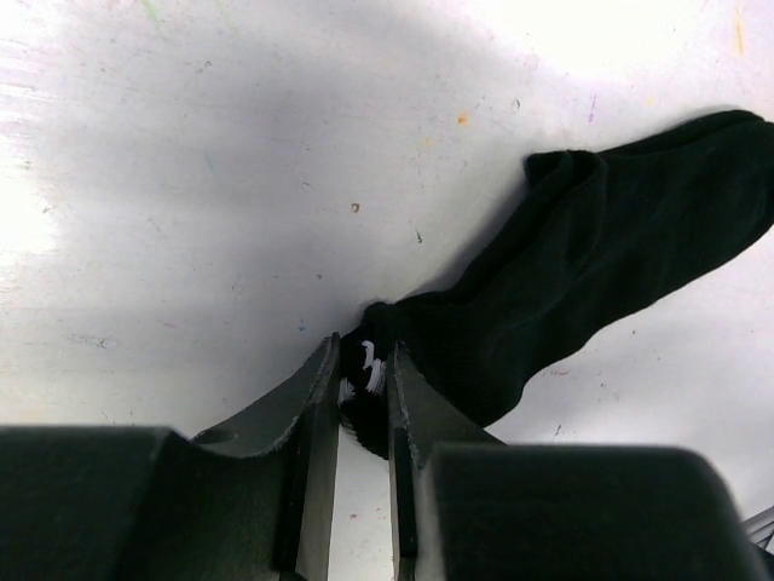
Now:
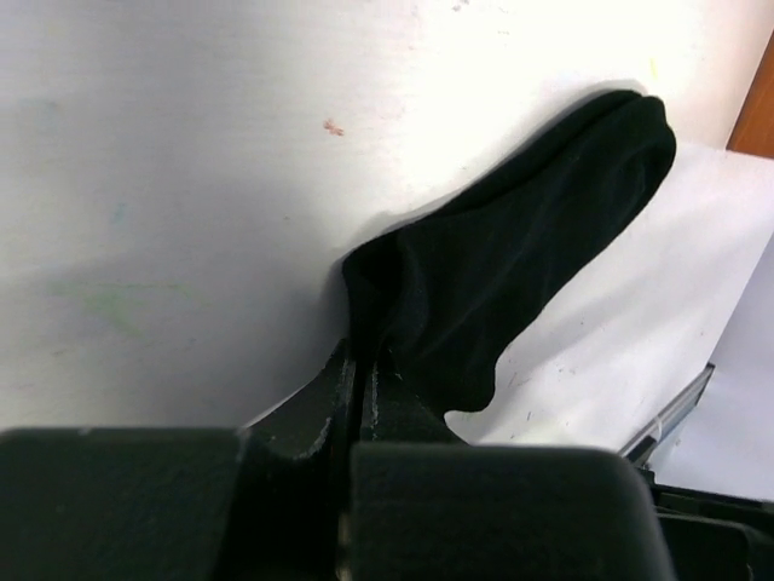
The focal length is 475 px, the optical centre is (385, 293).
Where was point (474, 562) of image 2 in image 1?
on the gripper
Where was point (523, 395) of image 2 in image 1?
[555, 392]
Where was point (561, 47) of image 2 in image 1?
out of view
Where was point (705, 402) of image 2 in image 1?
out of view
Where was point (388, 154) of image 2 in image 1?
out of view
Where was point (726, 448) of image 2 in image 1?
out of view
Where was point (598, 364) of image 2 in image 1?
[647, 407]
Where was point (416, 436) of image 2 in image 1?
on the gripper
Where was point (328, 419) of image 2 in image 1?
on the gripper
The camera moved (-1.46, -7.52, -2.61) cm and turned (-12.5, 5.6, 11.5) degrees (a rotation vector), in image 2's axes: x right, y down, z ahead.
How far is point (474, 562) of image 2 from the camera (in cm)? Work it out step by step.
In image 1: it moves with the camera, so can't triangulate
Estimated depth: about 2.9 cm
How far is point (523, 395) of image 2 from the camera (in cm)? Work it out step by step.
In image 1: (555, 392)
Lens distortion: small
With the camera's turn undone = (555, 392) rotated by (12.5, -5.6, -11.5) degrees = (508, 257)
Disparity in y = 257 - 395 = -138 px
Pixels from centre = 257 - 293 = -36 px
Depth = (focal length * move down - pixels from centre * move ahead) / disparity = (475 * (-7.52) - (-36) * (-2.61)) / (-138) = (-3572 - 93.96) / (-138) = -3665.96 / (-138) = 26.6 cm
